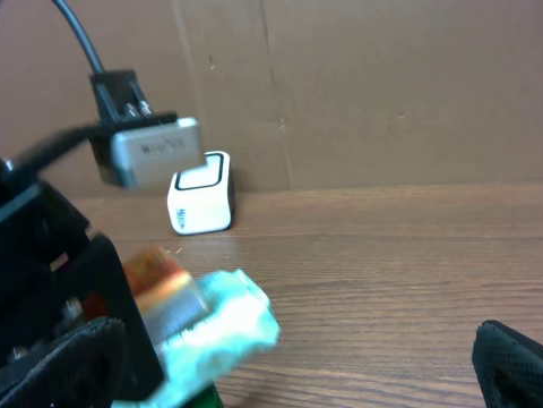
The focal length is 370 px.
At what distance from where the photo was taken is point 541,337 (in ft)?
0.943

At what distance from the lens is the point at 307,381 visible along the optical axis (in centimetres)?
29.6

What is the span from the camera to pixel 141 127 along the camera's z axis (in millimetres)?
171

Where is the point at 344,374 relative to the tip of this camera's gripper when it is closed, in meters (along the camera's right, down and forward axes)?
(0.052, 0.104, 0.199)

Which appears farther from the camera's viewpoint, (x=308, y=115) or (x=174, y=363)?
(x=308, y=115)

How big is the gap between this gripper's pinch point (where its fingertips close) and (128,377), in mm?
111

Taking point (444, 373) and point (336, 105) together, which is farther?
point (336, 105)

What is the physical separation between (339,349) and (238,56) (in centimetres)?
46.3

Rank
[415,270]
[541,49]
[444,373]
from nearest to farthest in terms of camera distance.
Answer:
[444,373]
[415,270]
[541,49]

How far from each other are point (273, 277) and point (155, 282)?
0.242m

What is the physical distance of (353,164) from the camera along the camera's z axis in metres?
0.605

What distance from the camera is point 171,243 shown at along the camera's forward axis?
0.551m

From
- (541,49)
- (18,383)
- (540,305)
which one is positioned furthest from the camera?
(541,49)

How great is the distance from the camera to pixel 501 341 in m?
0.079

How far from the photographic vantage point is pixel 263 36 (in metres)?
0.561

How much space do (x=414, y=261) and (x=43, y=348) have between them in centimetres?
39.6

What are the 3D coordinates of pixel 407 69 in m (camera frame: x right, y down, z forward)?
(0.199, -0.196, 0.520)

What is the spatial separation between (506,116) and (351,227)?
11.05 inches

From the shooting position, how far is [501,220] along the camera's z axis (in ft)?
1.488

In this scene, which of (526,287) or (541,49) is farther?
(541,49)

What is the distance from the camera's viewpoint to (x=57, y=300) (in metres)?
0.138

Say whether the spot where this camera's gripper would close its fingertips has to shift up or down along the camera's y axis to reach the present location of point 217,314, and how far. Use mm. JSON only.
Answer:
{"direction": "down", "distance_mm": 25}

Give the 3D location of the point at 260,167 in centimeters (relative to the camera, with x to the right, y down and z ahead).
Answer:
(-1.8, -6.5, 65.6)

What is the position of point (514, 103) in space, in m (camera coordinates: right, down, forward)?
(0.348, -0.144, 0.497)

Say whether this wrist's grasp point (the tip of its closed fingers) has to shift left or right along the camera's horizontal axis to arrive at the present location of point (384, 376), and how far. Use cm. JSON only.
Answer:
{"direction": "right", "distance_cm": 8.2}

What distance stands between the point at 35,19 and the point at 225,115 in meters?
0.378

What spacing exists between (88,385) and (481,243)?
0.443 metres
